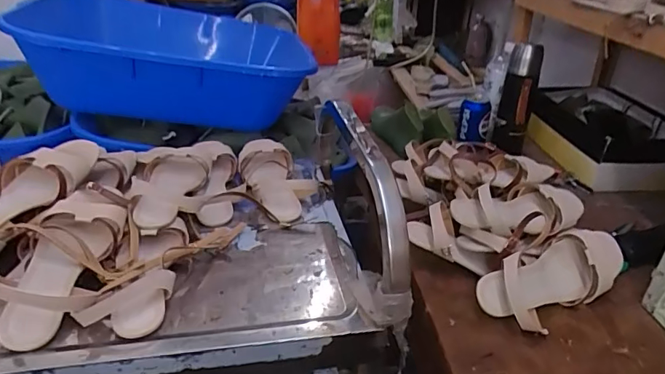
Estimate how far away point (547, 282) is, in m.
0.600
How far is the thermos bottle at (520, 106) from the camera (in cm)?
103.1
